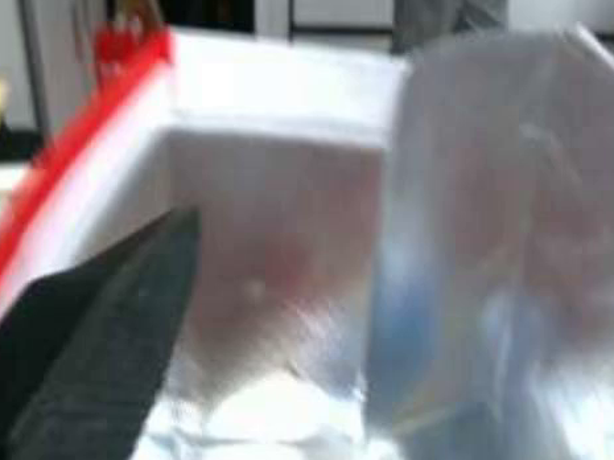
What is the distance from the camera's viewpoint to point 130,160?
9.08 inches

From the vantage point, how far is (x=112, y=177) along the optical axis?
22.1 cm

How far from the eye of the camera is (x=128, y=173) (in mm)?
231

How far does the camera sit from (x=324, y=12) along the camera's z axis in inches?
102.19

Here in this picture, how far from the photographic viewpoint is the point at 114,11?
2.614 metres

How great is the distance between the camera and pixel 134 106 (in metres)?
0.240

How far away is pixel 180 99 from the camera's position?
266 millimetres

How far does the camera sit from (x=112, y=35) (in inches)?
95.45
